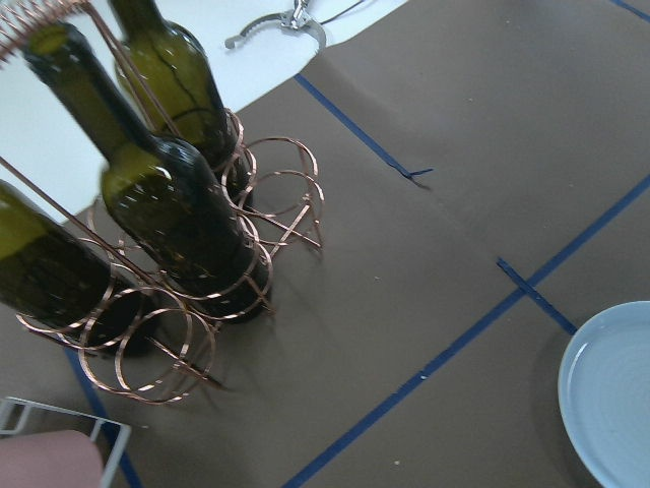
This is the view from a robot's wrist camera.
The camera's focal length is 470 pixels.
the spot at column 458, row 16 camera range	63.8 cm.
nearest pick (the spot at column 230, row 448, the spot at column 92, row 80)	The spot at column 92, row 80.
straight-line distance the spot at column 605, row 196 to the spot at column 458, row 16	31.4 cm.
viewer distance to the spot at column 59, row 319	40.1 cm.
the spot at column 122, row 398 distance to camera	46.0 cm.
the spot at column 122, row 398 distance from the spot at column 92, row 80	32.2 cm.
